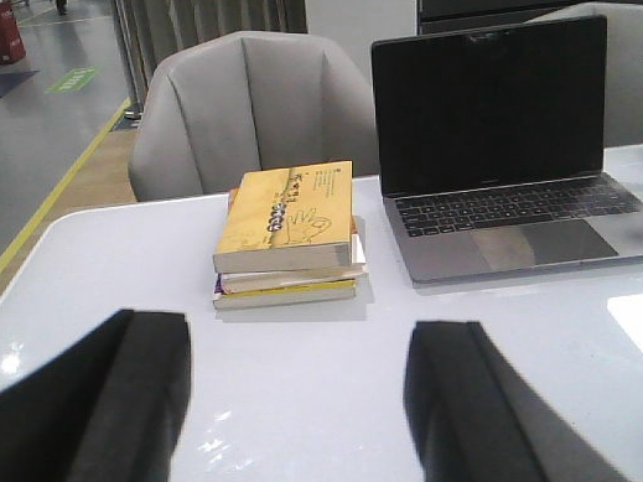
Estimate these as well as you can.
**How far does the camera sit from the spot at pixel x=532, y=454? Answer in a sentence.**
It's 8.1cm away.

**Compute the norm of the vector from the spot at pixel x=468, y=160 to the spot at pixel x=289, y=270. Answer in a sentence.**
That's roughly 32.6cm.

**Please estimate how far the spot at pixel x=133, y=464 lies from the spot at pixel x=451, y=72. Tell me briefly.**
Around 76.4cm.

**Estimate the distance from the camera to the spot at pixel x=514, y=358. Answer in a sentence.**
Its depth is about 55.1cm.

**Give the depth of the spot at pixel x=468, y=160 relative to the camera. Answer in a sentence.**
I'd estimate 82.1cm.

